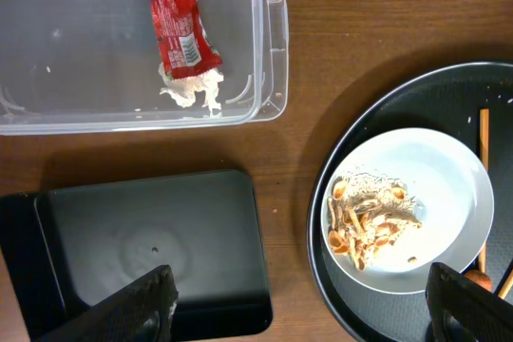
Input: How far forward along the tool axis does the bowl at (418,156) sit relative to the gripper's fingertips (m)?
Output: 0.235 metres
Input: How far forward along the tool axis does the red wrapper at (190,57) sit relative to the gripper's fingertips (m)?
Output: 0.234 metres
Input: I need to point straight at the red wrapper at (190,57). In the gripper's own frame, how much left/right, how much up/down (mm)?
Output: left: 106 millimetres; up: 42 millimetres
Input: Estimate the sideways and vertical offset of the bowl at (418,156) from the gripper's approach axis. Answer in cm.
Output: right: 12.4 centimetres; down: 5.9 centimetres
